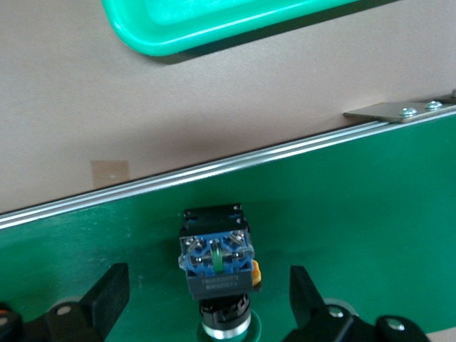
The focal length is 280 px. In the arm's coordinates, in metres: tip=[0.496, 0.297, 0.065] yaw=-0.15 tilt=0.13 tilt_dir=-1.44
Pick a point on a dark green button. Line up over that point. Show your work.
Dark green button: pixel (217, 268)
Where the gripper would land: (211, 272)
Error right in the picture ≈ 0.004 m
Error up in the picture ≈ 0.022 m
Picture right, in the arm's axes = (cos(yaw), sin(yaw)) = (cos(-0.15), sin(-0.15)) = (0.989, -0.149)
Picture up, in the arm's axes = (-sin(yaw), cos(yaw)) = (0.149, 0.989)
Move = error right × picture right + error up × picture up = 0.004 × (0.989, -0.149) + 0.022 × (0.149, 0.989) = (0.007, 0.021) m
New position = tip + move = (0.496, 0.297) + (0.007, 0.021) = (0.503, 0.318) m
Distance to move = √(0.007² + 0.021²) = 0.022 m
Already lined up (within 0.02 m)? 0.022 ≥ 0.02, so no
